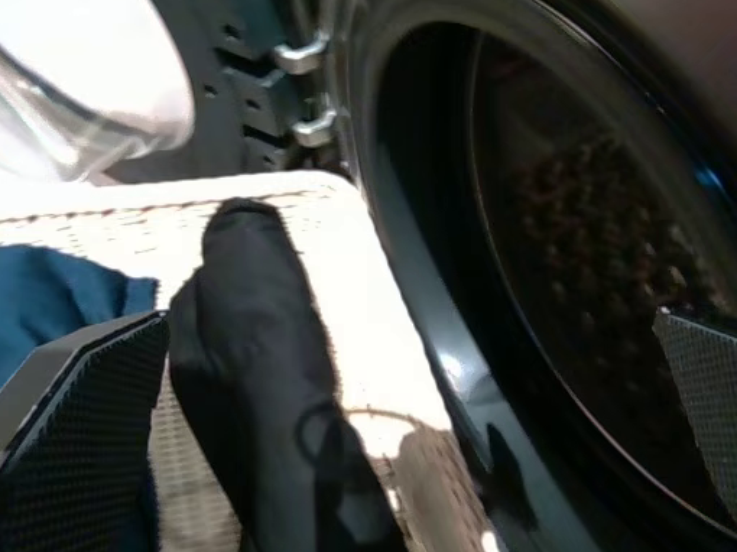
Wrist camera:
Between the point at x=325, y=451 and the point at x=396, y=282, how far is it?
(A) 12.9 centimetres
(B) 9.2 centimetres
A
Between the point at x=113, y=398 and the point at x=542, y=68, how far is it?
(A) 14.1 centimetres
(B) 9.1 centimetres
A
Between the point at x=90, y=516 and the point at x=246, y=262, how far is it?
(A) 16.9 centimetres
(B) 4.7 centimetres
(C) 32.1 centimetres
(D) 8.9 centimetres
C
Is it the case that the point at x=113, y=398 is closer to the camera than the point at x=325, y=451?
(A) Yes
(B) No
A
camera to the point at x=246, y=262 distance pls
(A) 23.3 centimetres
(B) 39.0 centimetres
B
